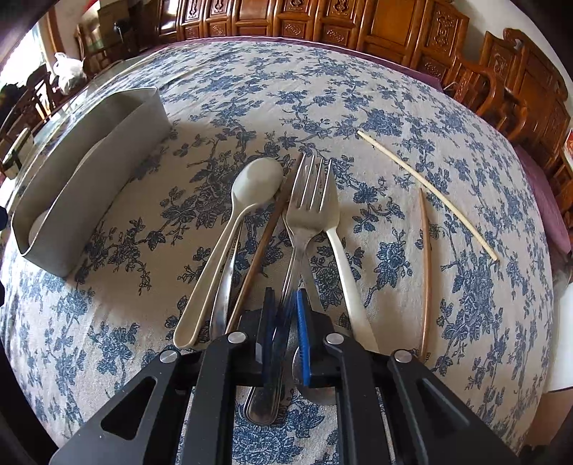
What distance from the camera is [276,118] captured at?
0.205 meters

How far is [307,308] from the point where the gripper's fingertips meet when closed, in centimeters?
3.0

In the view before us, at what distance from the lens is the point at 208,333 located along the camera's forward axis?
116 millimetres

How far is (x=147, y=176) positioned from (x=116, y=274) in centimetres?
9.4

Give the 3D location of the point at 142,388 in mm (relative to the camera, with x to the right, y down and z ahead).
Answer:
(-47, 48, 48)

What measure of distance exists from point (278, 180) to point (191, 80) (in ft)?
0.948

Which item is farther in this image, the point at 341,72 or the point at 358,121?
the point at 341,72

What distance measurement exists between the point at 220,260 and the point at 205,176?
80mm

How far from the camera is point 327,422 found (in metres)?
0.096

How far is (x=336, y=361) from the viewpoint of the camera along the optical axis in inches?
2.75

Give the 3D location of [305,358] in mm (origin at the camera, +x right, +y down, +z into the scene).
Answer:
(7, 43, 72)

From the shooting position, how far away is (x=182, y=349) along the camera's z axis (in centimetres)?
11.0

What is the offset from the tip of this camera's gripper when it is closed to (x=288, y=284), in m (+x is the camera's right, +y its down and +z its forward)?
(0.001, -0.010, 0.001)

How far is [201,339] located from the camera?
114 millimetres

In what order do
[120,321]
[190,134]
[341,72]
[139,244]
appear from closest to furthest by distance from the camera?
[120,321] → [139,244] → [190,134] → [341,72]

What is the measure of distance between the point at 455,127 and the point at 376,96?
0.485ft

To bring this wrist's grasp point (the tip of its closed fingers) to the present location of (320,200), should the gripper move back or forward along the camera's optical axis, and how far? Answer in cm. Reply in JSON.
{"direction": "forward", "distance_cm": 2.1}

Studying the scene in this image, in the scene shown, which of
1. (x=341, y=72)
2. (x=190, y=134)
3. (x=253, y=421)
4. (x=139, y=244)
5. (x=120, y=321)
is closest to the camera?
(x=253, y=421)

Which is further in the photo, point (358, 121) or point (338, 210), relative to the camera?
point (358, 121)

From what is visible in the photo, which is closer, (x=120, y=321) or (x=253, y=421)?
(x=253, y=421)

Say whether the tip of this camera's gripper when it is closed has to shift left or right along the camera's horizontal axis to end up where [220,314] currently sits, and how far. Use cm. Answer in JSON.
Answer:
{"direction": "left", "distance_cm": 3.9}

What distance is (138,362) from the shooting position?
0.342 feet

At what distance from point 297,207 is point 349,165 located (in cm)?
6.9

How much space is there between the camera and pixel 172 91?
0.810 feet

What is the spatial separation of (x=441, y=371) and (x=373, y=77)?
1.398 feet

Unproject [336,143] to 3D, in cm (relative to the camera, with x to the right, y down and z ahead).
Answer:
(4.8, -9.3, 19.0)

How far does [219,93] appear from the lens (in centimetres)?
23.5
